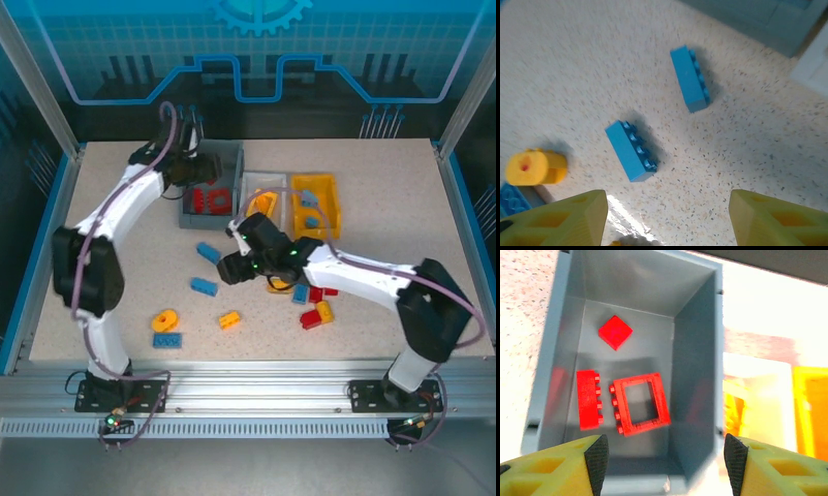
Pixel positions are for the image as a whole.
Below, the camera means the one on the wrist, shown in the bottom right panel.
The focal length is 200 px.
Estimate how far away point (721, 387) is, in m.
0.180
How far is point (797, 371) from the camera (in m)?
0.268
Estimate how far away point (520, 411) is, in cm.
22.5
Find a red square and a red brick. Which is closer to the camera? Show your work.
Red square: pixel (615, 331), depth ≈ 25.8 cm
Red brick: pixel (588, 398), depth ≈ 21.9 cm
Comparison: 21.9 < 25.8
Closer to the camera: red brick
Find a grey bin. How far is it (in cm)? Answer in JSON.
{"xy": [695, 378], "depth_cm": 21.7}
